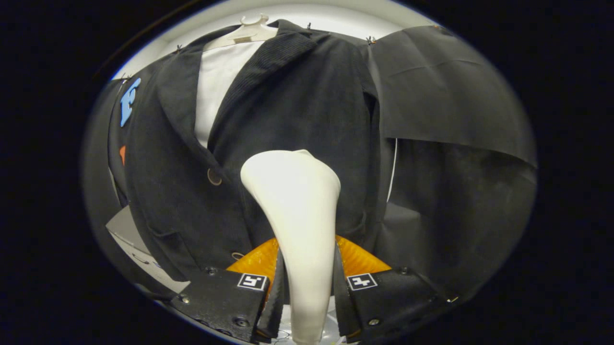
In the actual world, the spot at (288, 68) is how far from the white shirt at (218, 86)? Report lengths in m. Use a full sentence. The distance of the spot at (288, 68) from the white shirt at (218, 86) is about 0.084 m.
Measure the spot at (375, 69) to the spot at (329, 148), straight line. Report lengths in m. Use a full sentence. distance from the spot at (375, 69) to the spot at (329, 148) is roughly 0.845 m
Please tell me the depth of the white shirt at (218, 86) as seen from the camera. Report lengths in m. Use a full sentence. From where the picture was taken, the white shirt at (218, 86) is about 0.124 m away.
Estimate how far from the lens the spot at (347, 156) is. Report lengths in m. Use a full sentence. In camera coordinates, the spot at (347, 156) has a depth of 0.172 m.
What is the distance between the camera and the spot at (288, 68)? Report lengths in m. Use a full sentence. Along the camera's viewing axis, the spot at (288, 68) is 0.133 m out.
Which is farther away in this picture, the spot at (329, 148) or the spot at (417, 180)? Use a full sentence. Between the spot at (329, 148) and the spot at (417, 180), the greater distance from the camera belongs to the spot at (417, 180).
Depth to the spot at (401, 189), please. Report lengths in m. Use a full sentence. In this image, the depth of the spot at (401, 189) is roughly 0.755 m.
